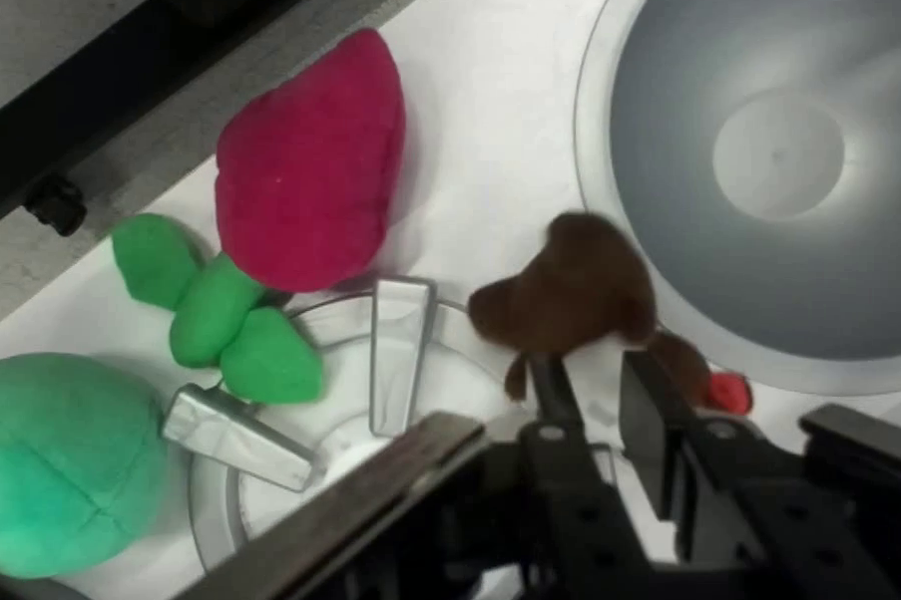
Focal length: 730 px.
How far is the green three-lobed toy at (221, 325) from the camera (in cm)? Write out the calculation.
Physical size ≈ 8.2 cm
Endpoints: (132, 218), (285, 402)
Size in pixels = √((285 - 132)² + (402 - 218)²) = 239 px
Depth = focal length × physical size / size in pixels = 730 × 8.2 / 239 = 25.0 cm
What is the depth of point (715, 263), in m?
0.231
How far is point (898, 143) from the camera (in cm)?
23.3
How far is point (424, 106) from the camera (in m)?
0.239
